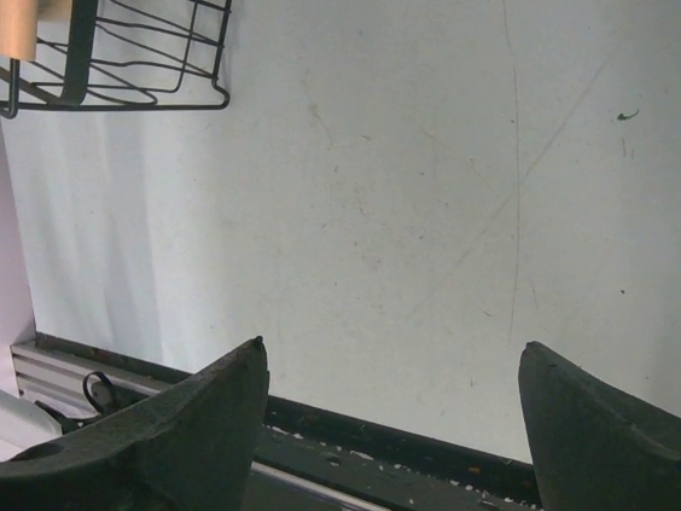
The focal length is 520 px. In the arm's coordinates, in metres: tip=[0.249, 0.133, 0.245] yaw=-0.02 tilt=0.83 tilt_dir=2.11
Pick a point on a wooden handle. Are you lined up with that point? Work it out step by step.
Wooden handle: pixel (11, 27)
Spot straight below the gripper: (570, 249)
Offset right in the picture ~ -0.256 m
Offset up in the picture ~ 0.127 m
Picture right, in the arm's axes = (cos(yaw), sin(yaw)) = (cos(-0.02), sin(-0.02)) = (1.000, -0.020)
Picture up, in the arm's axes = (-sin(yaw), cos(yaw)) = (0.020, 1.000)
Move = offset right * picture right + offset up * picture up = -0.256 * (1.000, -0.020) + 0.127 * (0.020, 1.000) = (-0.253, 0.132) m
New position = tip + move = (0.249, 0.133) + (-0.253, 0.132) = (-0.004, 0.265) m
Distance to move = sqrt((-0.253)**2 + 0.132**2) = 0.285 m
Lined up (within 0.02 m)? 0.285 >= 0.02, so no
